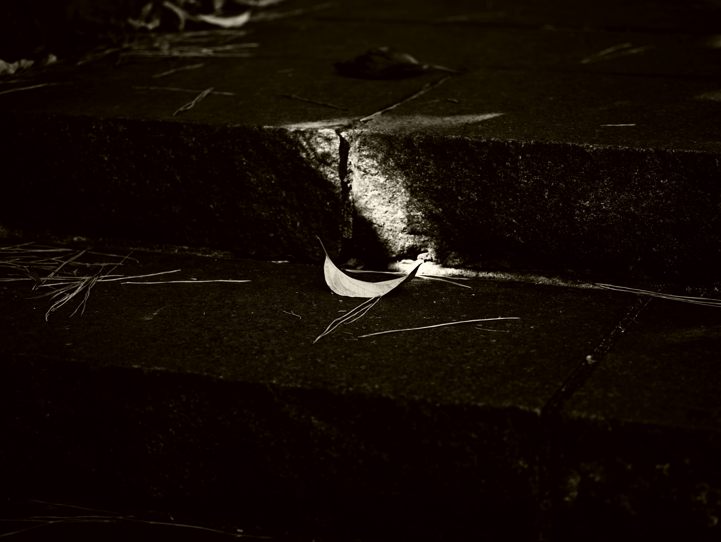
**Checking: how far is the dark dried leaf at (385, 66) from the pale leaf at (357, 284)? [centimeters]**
The distance is about 31.2cm.

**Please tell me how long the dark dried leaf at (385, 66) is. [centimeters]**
close to 12.2cm

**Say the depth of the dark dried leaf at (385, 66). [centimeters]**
110.6cm, roughly.

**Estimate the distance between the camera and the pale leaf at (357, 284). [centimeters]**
The depth is 88.0cm.

